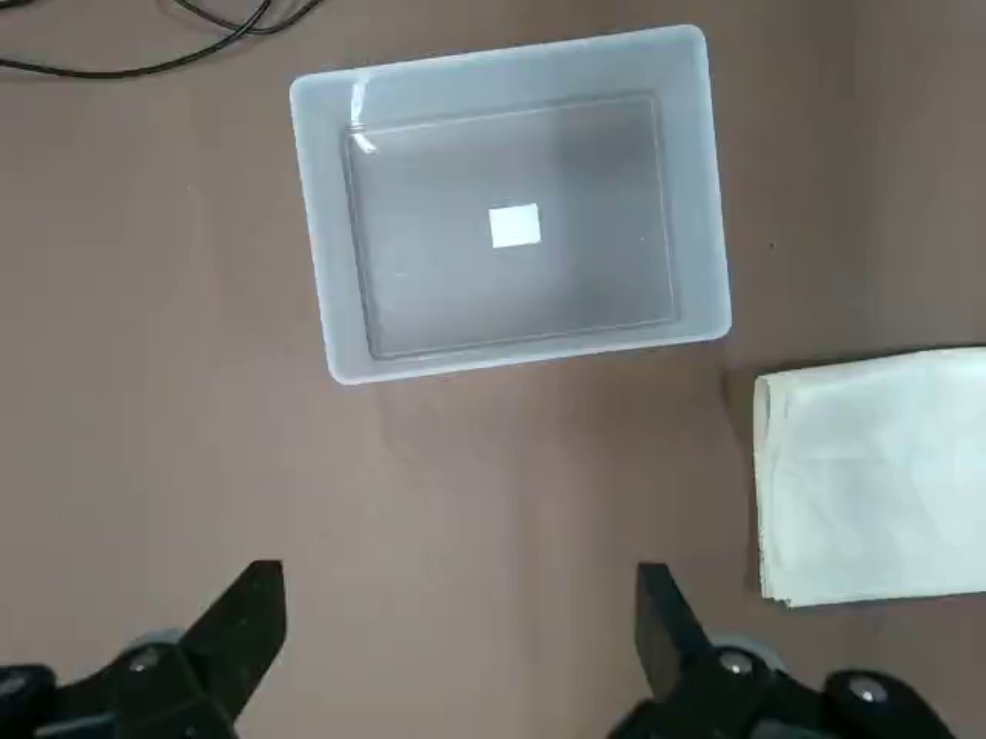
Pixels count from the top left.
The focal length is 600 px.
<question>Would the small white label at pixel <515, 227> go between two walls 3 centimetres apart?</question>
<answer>No.</answer>
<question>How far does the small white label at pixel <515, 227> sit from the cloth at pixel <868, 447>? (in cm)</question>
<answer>Roughly 39.6 centimetres.</answer>
